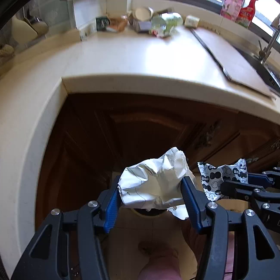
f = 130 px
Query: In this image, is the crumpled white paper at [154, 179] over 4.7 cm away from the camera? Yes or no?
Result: yes
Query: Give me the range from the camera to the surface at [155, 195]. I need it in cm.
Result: 10.9 cm
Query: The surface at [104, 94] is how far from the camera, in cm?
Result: 23.2 cm
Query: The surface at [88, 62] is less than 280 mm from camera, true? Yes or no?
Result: yes
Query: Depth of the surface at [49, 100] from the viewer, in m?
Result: 0.169 m
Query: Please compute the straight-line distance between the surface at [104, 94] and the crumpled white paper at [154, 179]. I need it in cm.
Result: 18.7 cm
